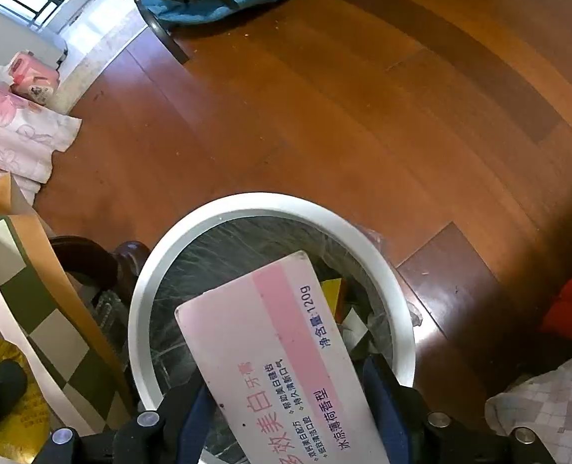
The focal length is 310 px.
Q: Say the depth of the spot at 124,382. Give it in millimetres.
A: 407mm
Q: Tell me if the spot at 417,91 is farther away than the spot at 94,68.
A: no
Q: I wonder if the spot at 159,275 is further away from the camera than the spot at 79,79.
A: no
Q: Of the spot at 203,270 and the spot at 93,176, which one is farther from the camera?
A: the spot at 93,176
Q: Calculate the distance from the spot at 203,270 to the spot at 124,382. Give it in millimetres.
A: 287mm
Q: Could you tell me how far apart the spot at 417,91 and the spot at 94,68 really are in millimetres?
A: 1101mm
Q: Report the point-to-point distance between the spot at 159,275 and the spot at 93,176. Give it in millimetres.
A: 653mm
